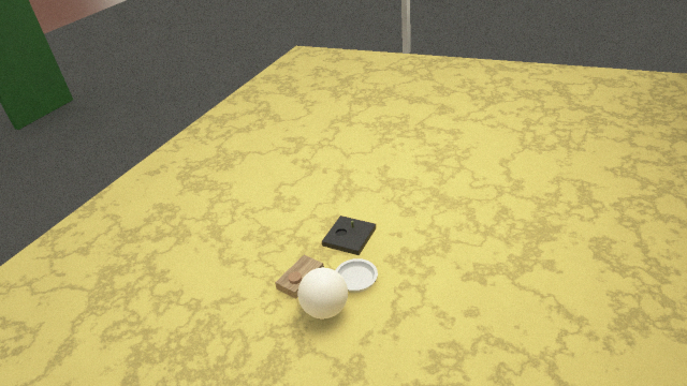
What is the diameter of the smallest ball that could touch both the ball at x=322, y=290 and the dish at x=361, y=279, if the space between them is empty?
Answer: Approximately 0.4 inches
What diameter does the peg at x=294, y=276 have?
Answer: Approximately 0.7 inches
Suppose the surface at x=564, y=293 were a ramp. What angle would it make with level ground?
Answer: Approximately 0 degrees
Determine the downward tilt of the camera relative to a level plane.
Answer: Approximately 36 degrees
